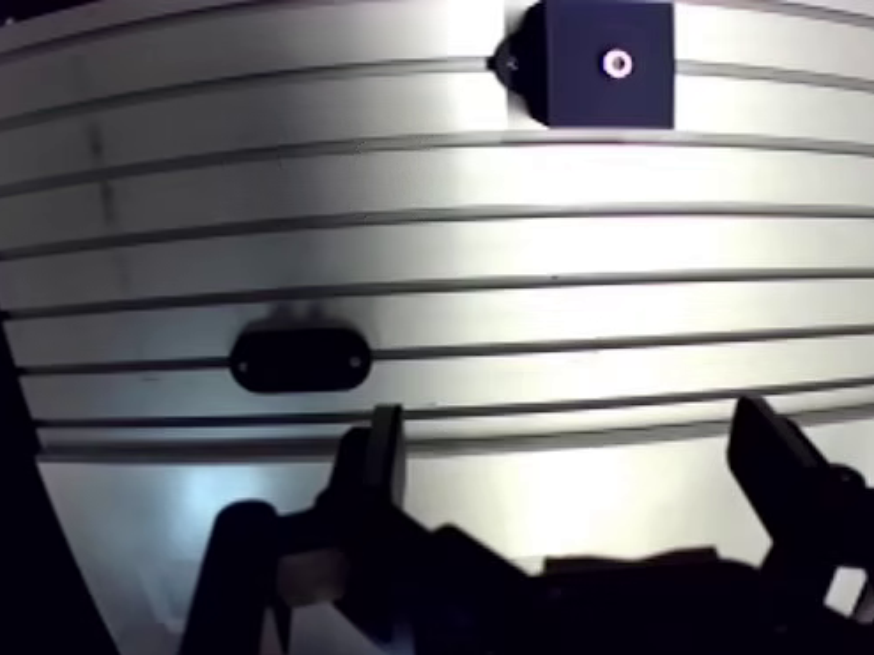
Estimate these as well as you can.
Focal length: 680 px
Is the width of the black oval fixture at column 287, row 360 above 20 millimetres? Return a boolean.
true

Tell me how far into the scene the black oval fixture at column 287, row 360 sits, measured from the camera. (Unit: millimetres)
approximately 474 millimetres

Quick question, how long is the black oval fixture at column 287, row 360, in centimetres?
approximately 10.3 centimetres

